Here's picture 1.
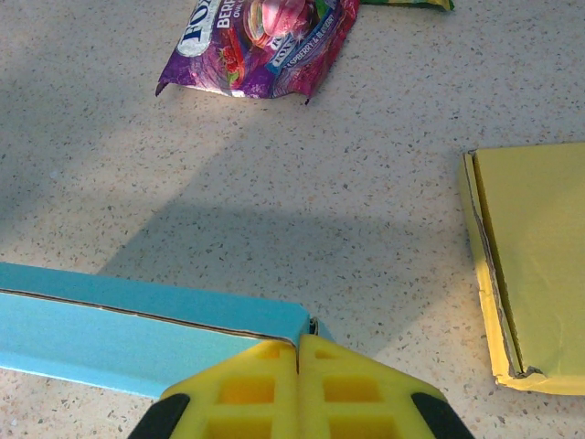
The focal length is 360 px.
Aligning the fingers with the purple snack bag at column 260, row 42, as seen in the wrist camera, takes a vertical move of 0.076 m up.
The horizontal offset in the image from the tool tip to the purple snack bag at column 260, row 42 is 0.030 m left.
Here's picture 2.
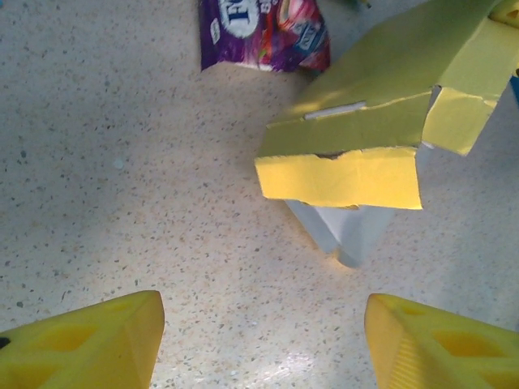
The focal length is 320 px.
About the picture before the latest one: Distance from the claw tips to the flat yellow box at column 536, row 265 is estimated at 0.163 m.
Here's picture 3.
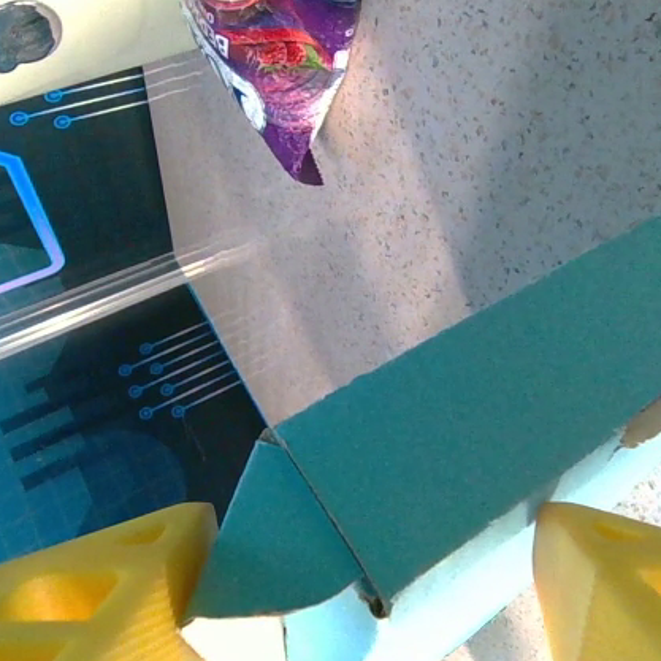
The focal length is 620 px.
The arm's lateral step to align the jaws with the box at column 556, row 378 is 0.028 m right.
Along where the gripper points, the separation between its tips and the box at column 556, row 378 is 0.013 m.
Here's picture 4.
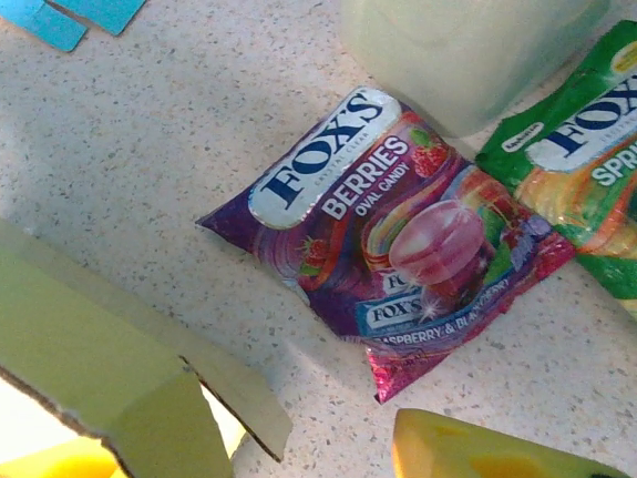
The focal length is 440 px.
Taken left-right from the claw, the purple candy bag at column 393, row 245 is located 0.050 m right.
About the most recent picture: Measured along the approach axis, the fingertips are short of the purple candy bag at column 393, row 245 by 0.121 m.
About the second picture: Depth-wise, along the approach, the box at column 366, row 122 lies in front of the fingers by 0.111 m.
